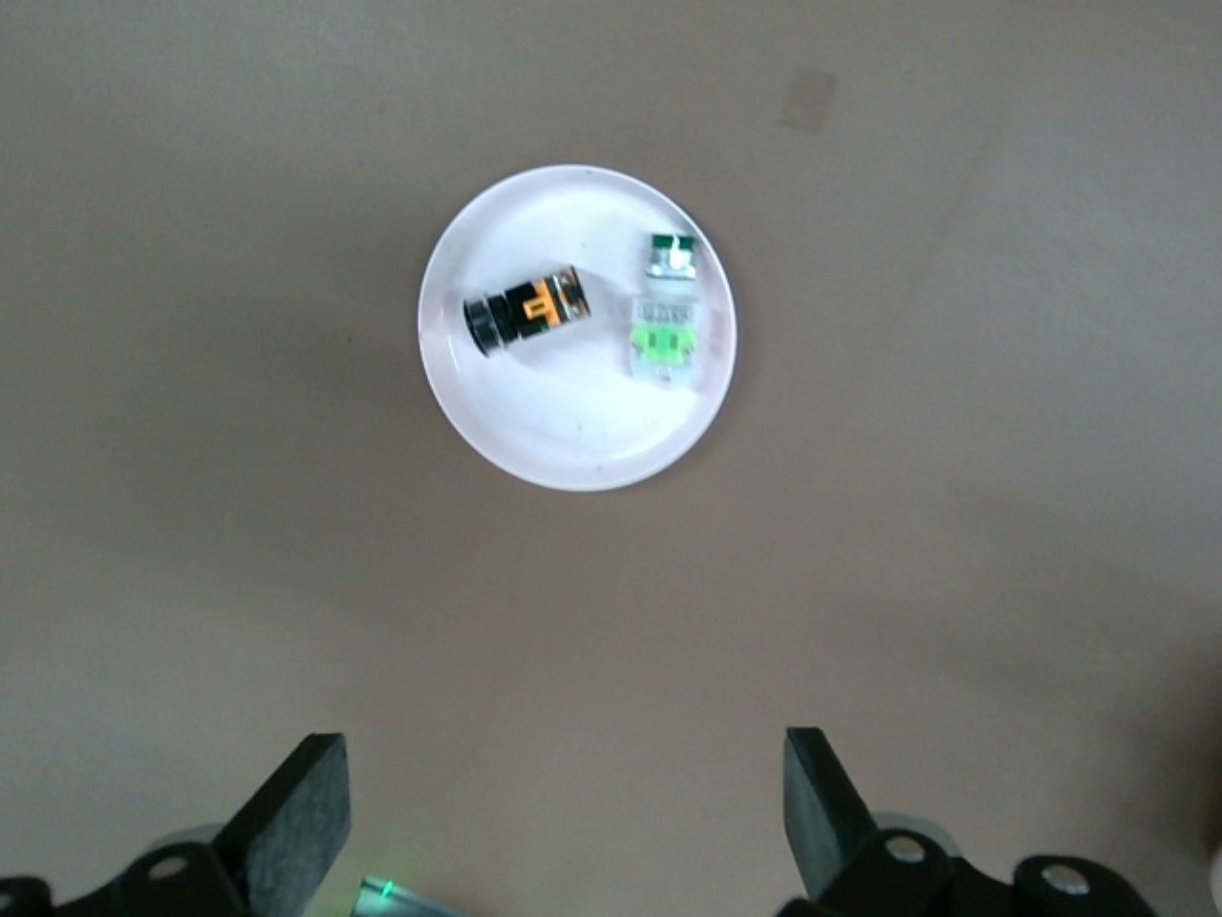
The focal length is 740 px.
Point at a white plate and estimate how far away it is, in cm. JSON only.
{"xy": [554, 409], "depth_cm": 45.7}
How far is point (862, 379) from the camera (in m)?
0.43
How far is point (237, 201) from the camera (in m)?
0.45
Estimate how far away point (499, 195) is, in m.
0.41
